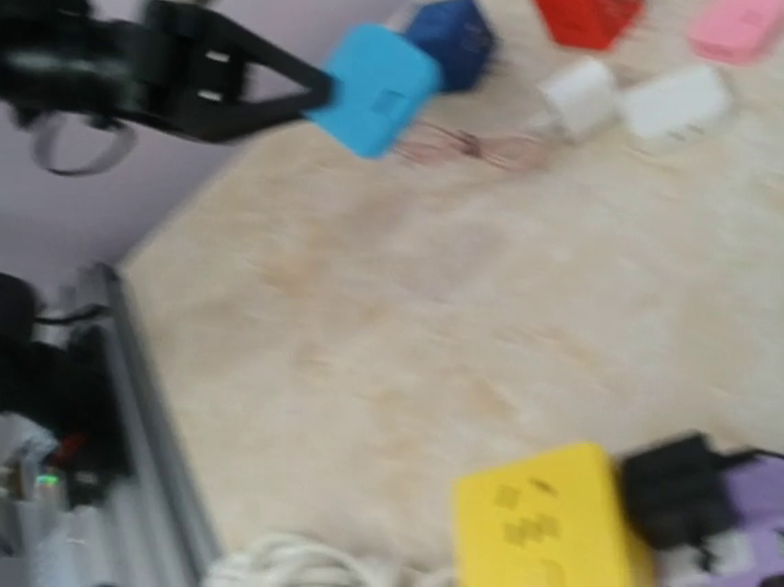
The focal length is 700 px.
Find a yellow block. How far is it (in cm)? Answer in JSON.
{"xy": [539, 518], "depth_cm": 23.3}
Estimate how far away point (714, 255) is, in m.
0.369
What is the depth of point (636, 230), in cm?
40.5
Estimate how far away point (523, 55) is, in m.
0.570
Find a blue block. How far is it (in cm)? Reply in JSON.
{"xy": [387, 79], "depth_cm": 36.8}
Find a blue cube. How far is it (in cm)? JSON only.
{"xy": [450, 29], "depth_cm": 54.1}
